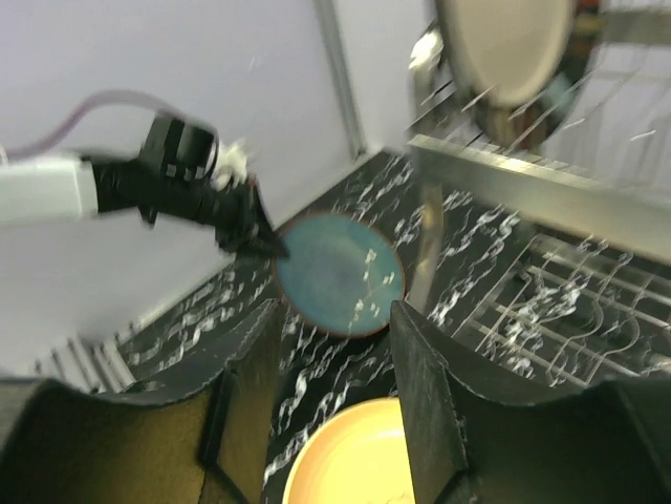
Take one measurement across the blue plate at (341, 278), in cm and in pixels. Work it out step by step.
Real size ≈ 17.1 cm
Edge pixels: (313, 325), (362, 225)
Apparent size = sqrt((362 - 313)^2 + (325 - 225)^2) = 111 px
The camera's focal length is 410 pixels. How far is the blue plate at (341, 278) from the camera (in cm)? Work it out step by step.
Distance = focal length * real size / apparent size = 410 * 17.1 / 111 = 63.2 cm
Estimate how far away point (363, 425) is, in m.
0.414
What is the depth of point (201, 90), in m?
0.721
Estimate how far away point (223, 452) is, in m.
0.076
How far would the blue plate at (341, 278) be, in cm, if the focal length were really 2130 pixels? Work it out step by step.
Distance = focal length * real size / apparent size = 2130 * 17.1 / 111 = 328.1 cm
